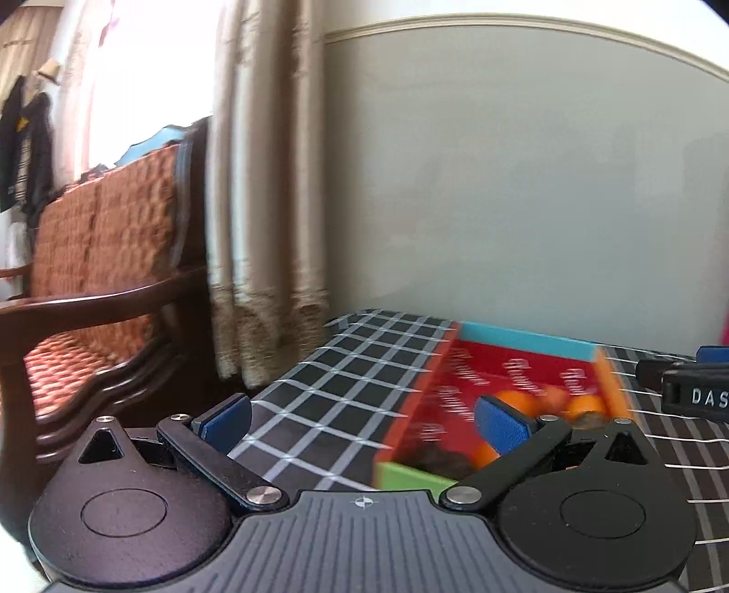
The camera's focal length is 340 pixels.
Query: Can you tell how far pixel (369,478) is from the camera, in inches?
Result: Approximately 8.9 inches
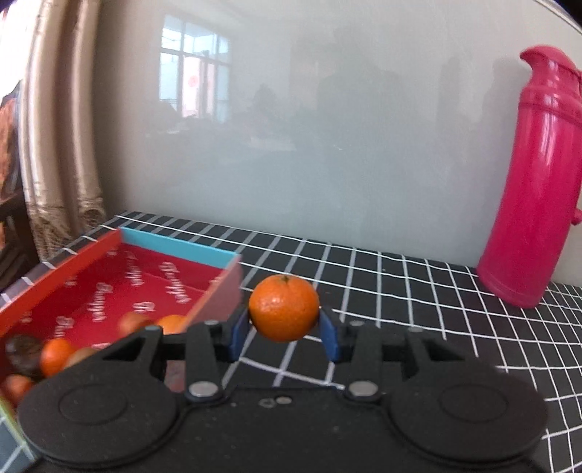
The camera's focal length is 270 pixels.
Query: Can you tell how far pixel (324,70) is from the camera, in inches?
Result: Approximately 13.5 inches
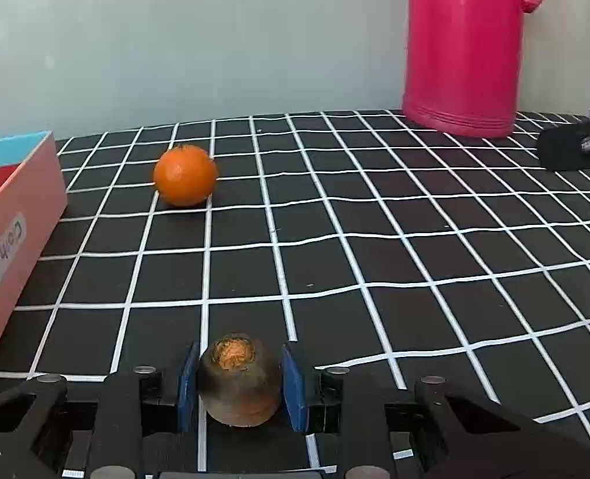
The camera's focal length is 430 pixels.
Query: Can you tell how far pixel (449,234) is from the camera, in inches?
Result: Approximately 10.4 inches
